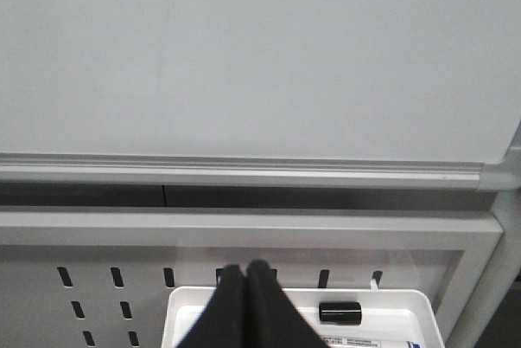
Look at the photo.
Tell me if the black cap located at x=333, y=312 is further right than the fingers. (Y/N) Y
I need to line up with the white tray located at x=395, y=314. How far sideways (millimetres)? right 116
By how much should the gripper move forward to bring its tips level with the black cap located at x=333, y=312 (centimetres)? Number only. 17.5
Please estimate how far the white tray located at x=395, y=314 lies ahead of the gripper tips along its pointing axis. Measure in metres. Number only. 0.173
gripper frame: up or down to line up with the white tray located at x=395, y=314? down
